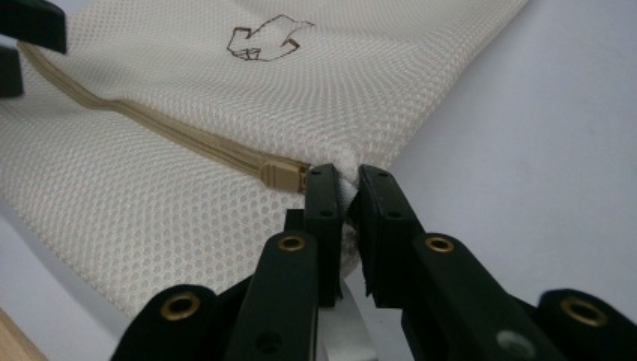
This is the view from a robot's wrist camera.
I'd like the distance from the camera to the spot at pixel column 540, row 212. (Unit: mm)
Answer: 159mm
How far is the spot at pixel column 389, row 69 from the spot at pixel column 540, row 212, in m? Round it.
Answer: 0.11m
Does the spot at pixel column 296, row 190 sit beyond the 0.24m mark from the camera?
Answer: nope
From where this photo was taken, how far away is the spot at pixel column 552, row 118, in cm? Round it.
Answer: 19cm
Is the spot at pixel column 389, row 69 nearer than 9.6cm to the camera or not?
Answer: nope
